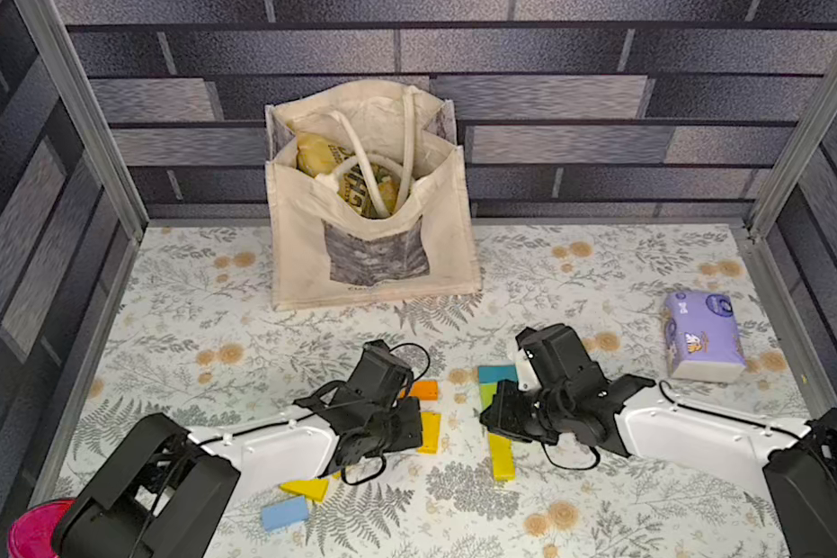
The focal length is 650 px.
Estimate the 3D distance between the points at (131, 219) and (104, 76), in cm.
29.6
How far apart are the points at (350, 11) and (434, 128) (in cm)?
21.0
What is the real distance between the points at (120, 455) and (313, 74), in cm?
71.8
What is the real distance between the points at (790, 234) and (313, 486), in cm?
95.8
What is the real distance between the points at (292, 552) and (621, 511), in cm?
44.7
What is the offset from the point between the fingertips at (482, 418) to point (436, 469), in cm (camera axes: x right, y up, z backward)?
-6.4, -7.4, -1.0
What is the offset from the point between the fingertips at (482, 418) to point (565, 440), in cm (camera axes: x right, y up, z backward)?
12.7, -4.0, -4.1
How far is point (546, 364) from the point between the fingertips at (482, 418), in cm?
20.5
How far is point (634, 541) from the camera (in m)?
0.867
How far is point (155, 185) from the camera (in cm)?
121.0
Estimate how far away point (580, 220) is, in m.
1.282
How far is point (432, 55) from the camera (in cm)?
102.0
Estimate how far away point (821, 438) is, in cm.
50.8
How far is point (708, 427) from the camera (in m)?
0.568
